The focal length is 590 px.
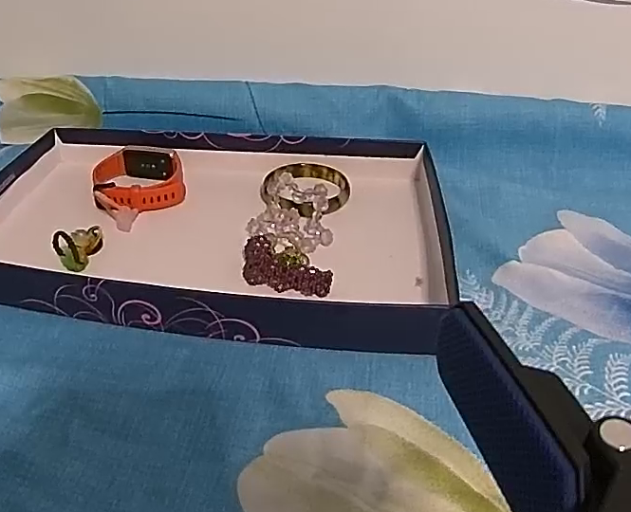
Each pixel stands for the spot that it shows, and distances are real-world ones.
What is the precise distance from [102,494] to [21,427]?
0.054m

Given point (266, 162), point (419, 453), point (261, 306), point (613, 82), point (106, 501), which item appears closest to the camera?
point (106, 501)

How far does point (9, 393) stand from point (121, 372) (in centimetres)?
5.6

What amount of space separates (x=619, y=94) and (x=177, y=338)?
0.434 m

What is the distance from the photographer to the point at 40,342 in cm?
27.5

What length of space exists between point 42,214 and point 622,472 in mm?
387

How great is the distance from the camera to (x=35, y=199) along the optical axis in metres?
0.386

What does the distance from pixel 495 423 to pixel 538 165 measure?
0.416m

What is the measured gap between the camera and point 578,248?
1.183ft

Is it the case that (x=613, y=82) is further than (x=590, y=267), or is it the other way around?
(x=613, y=82)

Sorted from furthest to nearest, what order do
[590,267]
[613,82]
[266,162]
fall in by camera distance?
[613,82]
[266,162]
[590,267]

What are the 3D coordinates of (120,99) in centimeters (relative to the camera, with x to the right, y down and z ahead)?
(-17.5, -14.1, 49.1)

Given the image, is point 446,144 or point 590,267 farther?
point 446,144

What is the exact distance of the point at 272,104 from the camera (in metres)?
0.480

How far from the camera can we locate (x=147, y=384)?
0.260 m

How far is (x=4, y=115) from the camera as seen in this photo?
1.650ft

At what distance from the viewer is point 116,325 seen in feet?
0.957

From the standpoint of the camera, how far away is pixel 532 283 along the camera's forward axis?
0.332 m

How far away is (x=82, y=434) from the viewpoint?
0.231 m

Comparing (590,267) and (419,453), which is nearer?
(419,453)

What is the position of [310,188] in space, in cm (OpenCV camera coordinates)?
(-0.3, -4.8, 41.2)

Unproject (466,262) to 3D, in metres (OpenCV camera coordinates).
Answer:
(0.093, 0.006, 0.352)

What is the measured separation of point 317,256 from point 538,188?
19.5cm
